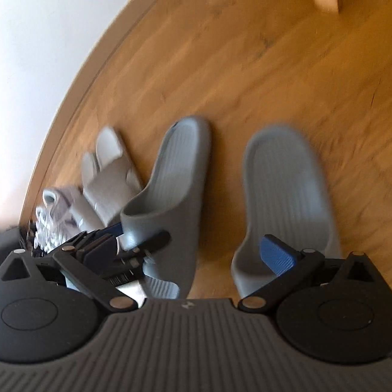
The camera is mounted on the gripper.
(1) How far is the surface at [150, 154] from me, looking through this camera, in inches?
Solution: 16.5 inches from the camera.
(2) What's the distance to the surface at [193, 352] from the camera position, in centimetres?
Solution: Maybe 4.4 centimetres.
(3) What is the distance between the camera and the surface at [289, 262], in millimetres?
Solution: 96 millimetres.
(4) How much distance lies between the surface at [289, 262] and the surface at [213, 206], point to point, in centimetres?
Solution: Estimated: 23.6 centimetres.
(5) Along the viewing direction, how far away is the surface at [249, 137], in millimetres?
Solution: 300 millimetres or so.
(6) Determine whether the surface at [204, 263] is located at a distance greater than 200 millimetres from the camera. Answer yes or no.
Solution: Yes
